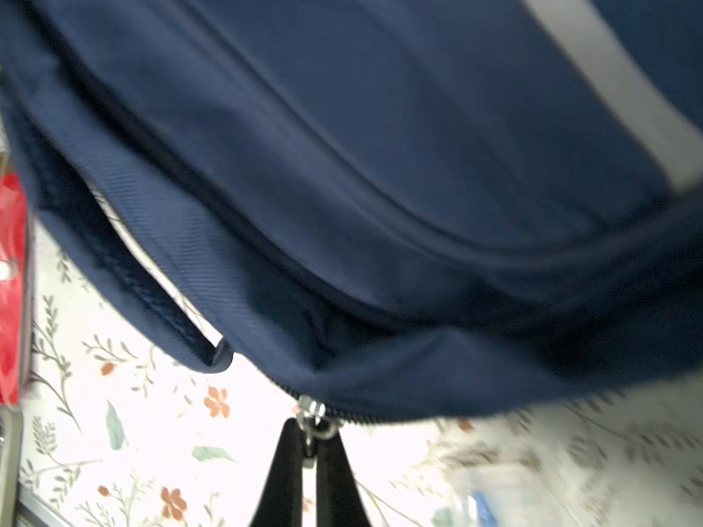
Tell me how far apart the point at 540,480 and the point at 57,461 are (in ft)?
0.918

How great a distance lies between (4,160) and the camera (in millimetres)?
189

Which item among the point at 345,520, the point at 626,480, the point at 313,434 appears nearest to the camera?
the point at 345,520

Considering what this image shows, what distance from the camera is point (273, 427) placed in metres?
0.171

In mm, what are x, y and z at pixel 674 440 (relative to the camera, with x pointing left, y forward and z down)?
(-141, 158, 73)

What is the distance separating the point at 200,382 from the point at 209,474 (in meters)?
0.049

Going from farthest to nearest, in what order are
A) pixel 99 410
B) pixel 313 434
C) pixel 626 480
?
pixel 99 410 → pixel 626 480 → pixel 313 434

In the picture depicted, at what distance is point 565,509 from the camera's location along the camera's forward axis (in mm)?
160

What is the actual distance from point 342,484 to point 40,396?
0.781ft

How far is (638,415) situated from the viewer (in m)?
0.159

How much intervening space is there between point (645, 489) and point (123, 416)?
272 millimetres

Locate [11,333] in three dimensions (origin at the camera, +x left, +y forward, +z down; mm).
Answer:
(222, 178, 43)

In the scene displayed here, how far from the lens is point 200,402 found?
175mm

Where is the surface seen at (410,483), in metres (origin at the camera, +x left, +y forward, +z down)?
(-0.029, 0.165, 0.105)

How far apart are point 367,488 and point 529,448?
8.1 centimetres

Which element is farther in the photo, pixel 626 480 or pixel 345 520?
pixel 626 480

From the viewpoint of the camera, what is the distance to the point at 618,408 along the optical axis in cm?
16.0

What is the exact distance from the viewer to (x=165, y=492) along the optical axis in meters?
0.175

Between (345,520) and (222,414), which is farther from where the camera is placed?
(222,414)

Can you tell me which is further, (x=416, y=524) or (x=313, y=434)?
(x=416, y=524)

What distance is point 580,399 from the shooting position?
161mm

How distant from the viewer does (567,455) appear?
0.161 metres

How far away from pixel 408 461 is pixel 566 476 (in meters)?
0.071
